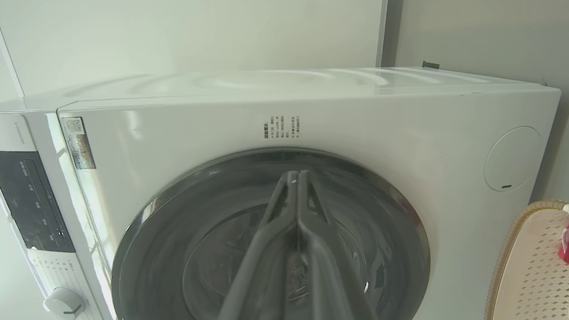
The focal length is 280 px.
The distance between the lens and the spot at (409, 116) is 386 millimeters.
The distance between the lens and the spot at (439, 95) is 379 millimeters.
The distance between the lens and the spot at (127, 71) is 969 millimeters.
The distance between the lens and the spot at (75, 66) is 956 millimeters.
The distance between the lens and the spot at (260, 89) is 451 millimeters.
The distance between the lens and the spot at (119, 263) is 416 millimeters.
Taking depth into account, the spot at (75, 66) and the spot at (119, 263) are 818 millimeters apart.
The spot at (165, 120) is at a depth of 372 millimeters.
